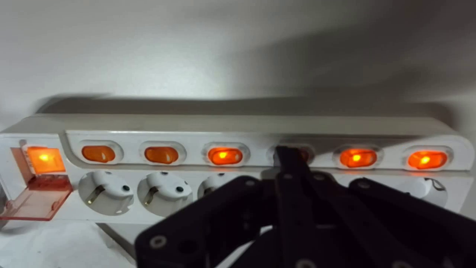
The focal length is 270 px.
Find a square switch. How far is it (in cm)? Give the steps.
Pixel: (45, 160)
Endpoints: (30, 160), (61, 157)
Size in pixels = √((61 - 30)² + (160 - 157)²) = 31 px
Real size ≈ 2.2 cm
Distance = focal length · real size / size in pixels = 270 · 2.2 / 31 = 19.2 cm
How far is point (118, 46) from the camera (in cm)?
18.6
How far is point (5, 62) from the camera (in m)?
0.195
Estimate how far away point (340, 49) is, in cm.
17.9
